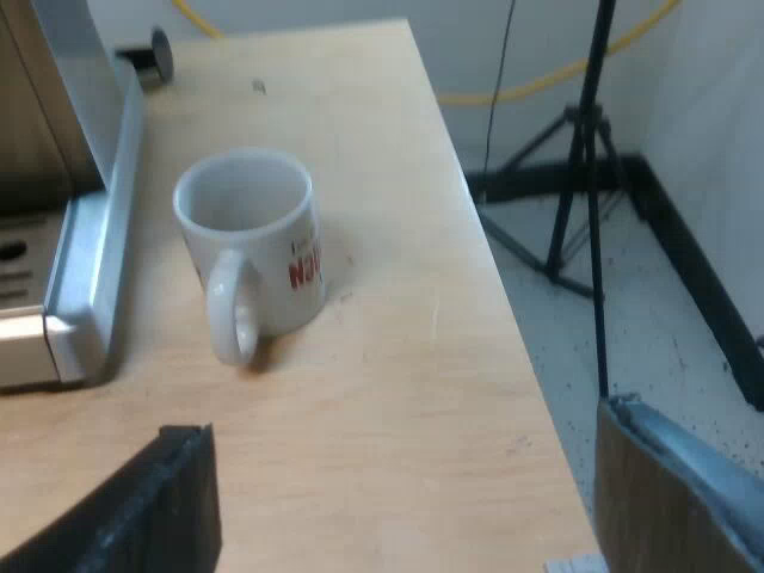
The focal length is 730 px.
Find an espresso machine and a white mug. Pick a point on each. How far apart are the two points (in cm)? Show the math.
Espresso machine: pixel (69, 96), depth ≈ 45.8 cm
White mug: pixel (245, 205), depth ≈ 48.3 cm
Gap across the image ≈ 12.2 cm
Depth gap = 48.3 - 45.8 = 2.5 cm
Straight-line distance = √(gap across the image² + depth gap²) = √(12.2² + 2.5²) = 12.5 cm
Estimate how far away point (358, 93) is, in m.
0.68
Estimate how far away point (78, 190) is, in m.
0.50
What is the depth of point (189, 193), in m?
0.45
